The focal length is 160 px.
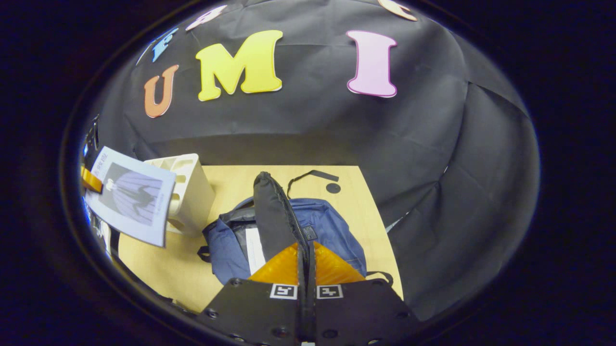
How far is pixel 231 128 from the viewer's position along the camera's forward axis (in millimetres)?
561

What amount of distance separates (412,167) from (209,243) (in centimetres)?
89.2

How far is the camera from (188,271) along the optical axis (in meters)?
0.336

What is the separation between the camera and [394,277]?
33.8 cm

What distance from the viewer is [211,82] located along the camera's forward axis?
1.327 feet

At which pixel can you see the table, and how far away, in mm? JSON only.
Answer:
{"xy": [356, 192], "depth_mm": 604}

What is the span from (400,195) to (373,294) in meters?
0.860

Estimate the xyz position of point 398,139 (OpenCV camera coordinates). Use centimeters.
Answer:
(38.8, -23.0, 54.7)

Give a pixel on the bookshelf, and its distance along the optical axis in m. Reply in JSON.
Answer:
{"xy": [195, 192], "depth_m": 0.435}

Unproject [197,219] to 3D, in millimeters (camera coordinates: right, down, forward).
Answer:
(-358, 118, 430)

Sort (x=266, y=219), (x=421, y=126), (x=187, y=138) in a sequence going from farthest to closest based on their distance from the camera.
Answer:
(x=187, y=138) → (x=421, y=126) → (x=266, y=219)

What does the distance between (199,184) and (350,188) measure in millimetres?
572

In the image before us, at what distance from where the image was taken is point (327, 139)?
59.7cm

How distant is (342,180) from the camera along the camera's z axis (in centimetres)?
65.0

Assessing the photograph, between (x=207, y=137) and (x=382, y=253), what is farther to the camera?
(x=207, y=137)

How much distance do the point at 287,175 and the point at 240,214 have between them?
298 millimetres

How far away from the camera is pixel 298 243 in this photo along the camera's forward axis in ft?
0.449

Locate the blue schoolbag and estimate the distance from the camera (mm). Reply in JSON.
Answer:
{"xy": [288, 230], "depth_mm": 159}

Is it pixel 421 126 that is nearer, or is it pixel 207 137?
pixel 421 126

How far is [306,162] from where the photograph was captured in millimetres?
706
